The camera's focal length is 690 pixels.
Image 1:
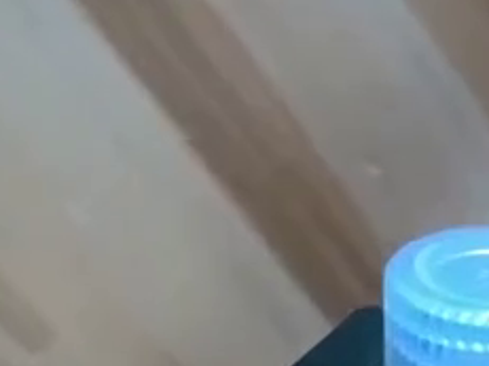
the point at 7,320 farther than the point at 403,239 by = 35 mm.
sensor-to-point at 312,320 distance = 118 mm.
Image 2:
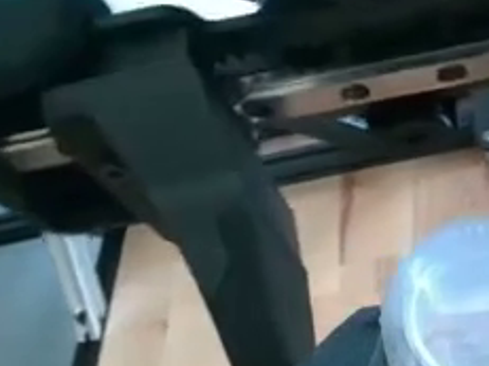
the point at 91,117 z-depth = 141 mm.
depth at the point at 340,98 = 146 mm.
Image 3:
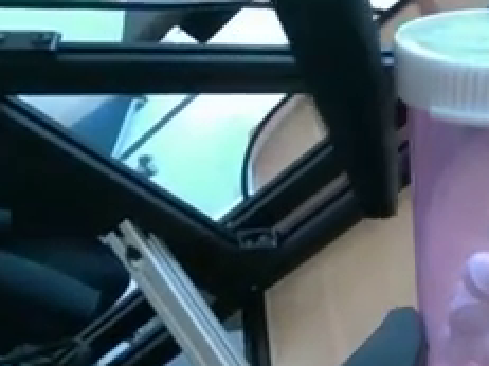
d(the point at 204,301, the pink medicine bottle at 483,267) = 396 mm.
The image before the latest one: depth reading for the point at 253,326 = 135 mm.
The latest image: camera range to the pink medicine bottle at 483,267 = 88 mm.
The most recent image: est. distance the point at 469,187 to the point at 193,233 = 372 mm.
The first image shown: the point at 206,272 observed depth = 123 mm.
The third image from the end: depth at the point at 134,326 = 132 mm.
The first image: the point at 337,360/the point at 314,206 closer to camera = The point at 337,360.
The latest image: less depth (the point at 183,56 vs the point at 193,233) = The point at 183,56.
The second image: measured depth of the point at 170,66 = 137 mm.
